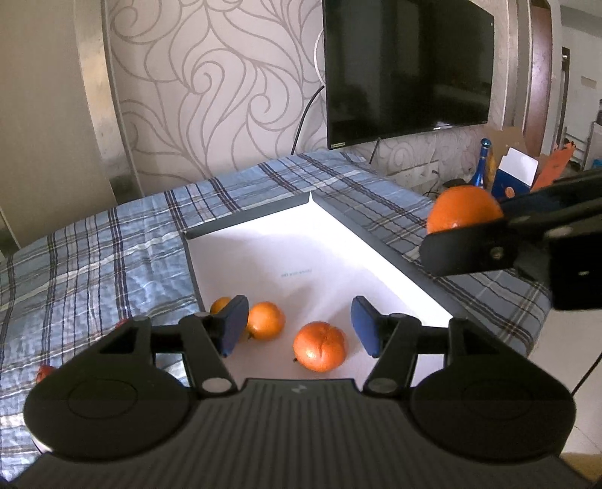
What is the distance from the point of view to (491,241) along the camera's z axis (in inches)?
3.27

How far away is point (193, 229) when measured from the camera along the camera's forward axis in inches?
12.29

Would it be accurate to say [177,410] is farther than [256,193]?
No

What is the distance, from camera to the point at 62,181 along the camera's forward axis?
15.75 inches

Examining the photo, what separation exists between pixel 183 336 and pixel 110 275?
0.31 metres

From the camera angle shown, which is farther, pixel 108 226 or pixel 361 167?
pixel 361 167

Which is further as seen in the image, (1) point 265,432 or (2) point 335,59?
(2) point 335,59

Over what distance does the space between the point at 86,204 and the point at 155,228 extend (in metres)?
0.23

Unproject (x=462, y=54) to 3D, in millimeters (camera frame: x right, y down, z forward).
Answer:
(585, -660, 731)

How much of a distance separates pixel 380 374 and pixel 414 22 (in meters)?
0.88

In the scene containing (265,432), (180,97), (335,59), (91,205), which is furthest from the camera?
(335,59)

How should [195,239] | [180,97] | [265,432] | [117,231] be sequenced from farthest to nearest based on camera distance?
[180,97] > [117,231] > [195,239] > [265,432]

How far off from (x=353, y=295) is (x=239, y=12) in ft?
1.99

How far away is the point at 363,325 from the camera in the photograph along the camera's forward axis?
0.12 meters

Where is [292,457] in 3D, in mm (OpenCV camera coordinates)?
(-1, 40, 39)

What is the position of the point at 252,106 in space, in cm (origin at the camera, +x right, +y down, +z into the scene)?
(-11.1, -30.1, 59.7)

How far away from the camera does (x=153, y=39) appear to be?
40.3cm

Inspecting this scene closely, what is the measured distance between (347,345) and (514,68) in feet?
6.21

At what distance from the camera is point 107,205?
47.7 cm

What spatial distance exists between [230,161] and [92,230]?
0.36m

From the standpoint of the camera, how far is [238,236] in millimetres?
336

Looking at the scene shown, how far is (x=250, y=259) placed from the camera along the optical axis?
316 mm

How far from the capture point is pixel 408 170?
977 millimetres
